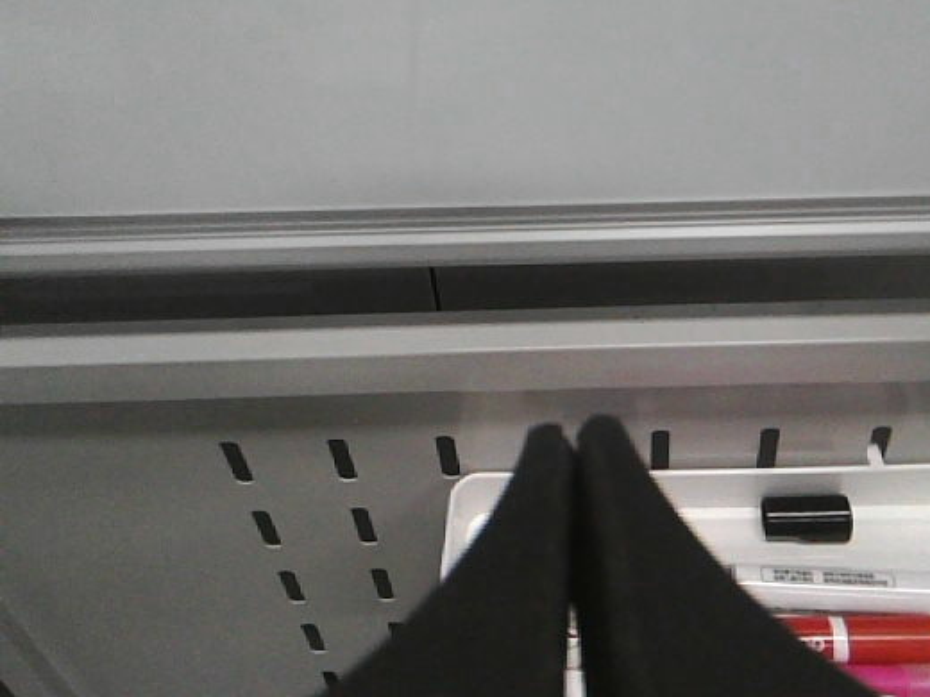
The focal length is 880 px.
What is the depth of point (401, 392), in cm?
33.3
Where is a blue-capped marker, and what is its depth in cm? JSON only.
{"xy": [859, 592], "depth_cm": 32.8}
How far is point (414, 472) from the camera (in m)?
0.37
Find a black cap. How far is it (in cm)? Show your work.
Position in the image: (805, 515)
Endpoints: (760, 519), (852, 519)
Apparent size = 852 − 760 = 92 px
Physical size ≈ 3.5 cm
Depth = focal length × physical size / apparent size = 880 × 3.5 / 92 = 33.5 cm
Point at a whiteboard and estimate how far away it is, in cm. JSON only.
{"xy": [573, 18], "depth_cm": 26.8}
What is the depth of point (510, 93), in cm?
28.5
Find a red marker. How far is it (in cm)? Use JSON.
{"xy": [877, 637], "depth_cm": 31.8}
